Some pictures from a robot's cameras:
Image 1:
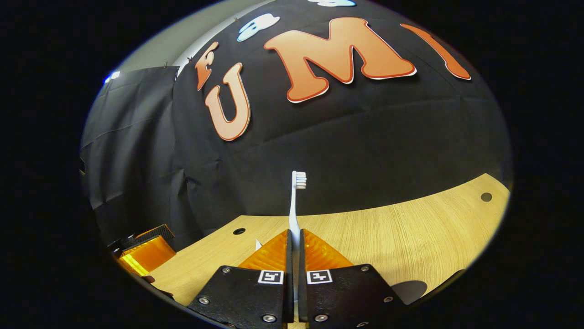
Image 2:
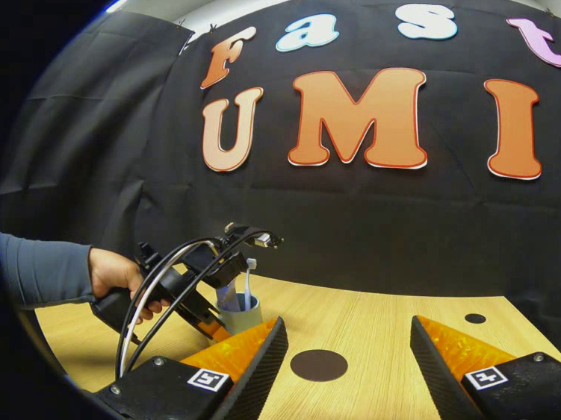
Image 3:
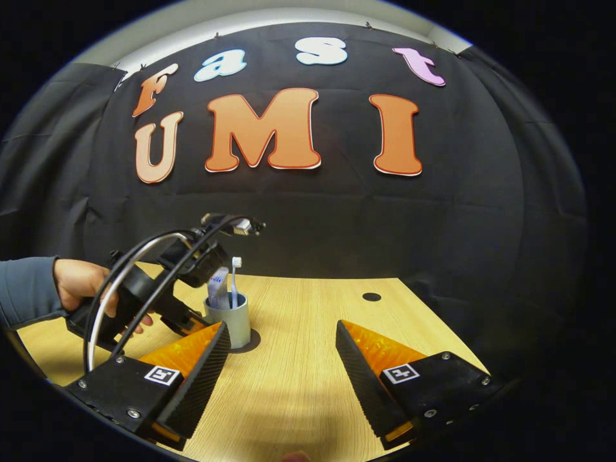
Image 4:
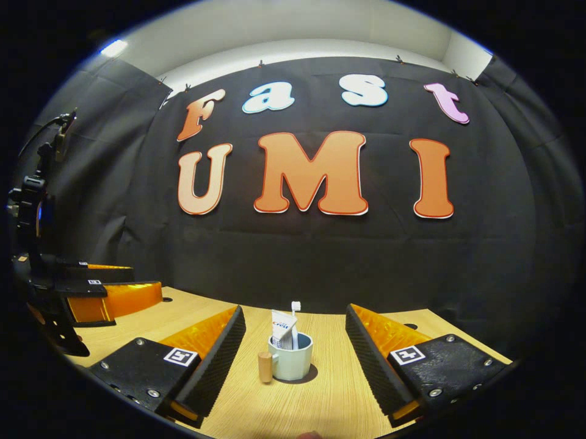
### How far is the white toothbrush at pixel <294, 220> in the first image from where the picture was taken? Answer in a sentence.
The depth is 14.9 cm.

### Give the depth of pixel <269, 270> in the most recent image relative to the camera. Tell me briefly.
About 63.7 cm.

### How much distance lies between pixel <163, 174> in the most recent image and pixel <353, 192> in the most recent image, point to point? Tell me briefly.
Just about 84.4 cm.

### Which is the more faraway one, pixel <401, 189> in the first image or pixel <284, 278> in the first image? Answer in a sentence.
Pixel <401, 189> in the first image sits farther back.

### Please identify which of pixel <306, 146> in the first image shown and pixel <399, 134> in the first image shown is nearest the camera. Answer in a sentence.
The closer one is pixel <399, 134> in the first image shown.

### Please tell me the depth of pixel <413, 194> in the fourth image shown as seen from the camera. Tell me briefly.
About 53.3 cm.

